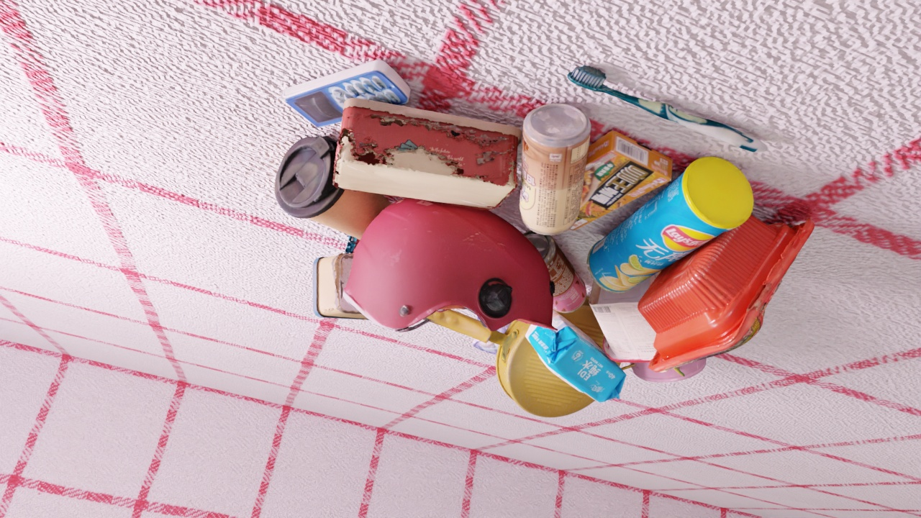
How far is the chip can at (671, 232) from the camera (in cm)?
69.2
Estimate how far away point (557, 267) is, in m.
0.83
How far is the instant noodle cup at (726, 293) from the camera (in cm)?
69.2
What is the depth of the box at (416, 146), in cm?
62.2
